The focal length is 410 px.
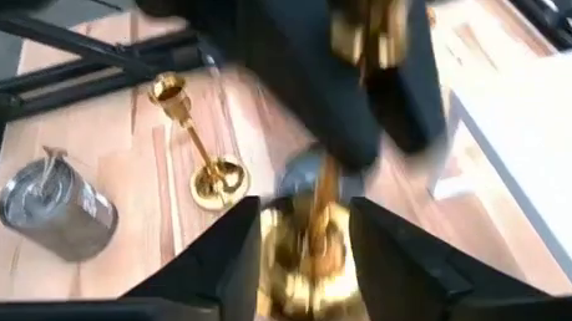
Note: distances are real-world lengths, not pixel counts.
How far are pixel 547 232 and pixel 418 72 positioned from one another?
221mm

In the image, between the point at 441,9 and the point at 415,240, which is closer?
the point at 415,240

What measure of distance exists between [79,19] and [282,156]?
0.471m

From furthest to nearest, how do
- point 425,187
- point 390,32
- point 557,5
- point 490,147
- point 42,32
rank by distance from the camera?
1. point 557,5
2. point 42,32
3. point 425,187
4. point 490,147
5. point 390,32

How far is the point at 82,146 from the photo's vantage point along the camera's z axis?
0.521 metres

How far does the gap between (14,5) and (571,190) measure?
28.5 cm

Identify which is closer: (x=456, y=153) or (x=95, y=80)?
(x=456, y=153)

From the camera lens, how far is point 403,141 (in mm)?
70

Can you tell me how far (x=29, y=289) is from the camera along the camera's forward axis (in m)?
0.424

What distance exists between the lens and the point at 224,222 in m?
0.088

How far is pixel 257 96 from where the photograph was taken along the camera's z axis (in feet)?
1.740

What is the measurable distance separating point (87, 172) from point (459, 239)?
1.401 feet

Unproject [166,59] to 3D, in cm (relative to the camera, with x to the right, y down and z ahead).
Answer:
(-17.0, -14.5, 56.8)

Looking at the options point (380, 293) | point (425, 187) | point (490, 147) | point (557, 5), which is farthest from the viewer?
point (557, 5)

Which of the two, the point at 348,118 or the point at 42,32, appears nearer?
the point at 348,118

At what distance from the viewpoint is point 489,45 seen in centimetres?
52.2

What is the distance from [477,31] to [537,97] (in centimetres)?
29.6

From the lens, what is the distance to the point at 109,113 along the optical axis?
548 millimetres

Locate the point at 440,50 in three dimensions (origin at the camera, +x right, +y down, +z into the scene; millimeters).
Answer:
(201, -144, 529)

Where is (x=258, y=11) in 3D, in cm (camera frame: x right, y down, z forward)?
(-0.5, -2.5, 6.8)

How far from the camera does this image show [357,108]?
66 millimetres

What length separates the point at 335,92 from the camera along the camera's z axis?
6.6 centimetres
